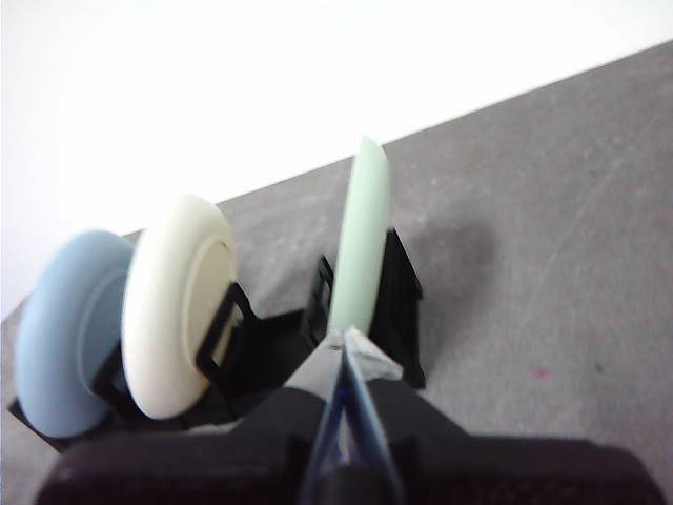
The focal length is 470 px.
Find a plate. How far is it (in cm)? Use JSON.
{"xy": [183, 265], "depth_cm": 36.8}
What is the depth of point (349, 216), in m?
0.29
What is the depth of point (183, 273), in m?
0.37
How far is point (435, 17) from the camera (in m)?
0.69
